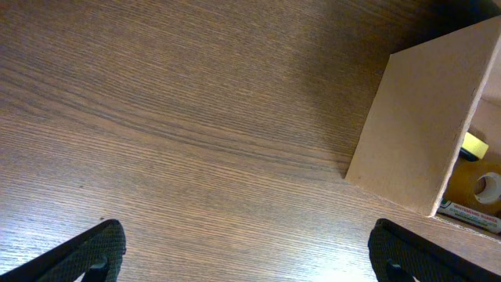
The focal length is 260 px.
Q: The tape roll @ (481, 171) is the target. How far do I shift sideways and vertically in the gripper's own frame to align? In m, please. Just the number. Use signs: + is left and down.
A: [-0.247, 0.076]
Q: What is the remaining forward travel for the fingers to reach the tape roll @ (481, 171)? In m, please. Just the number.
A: 0.159
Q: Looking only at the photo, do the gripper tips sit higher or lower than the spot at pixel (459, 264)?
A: higher
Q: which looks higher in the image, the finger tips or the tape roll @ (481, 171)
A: the tape roll @ (481, 171)
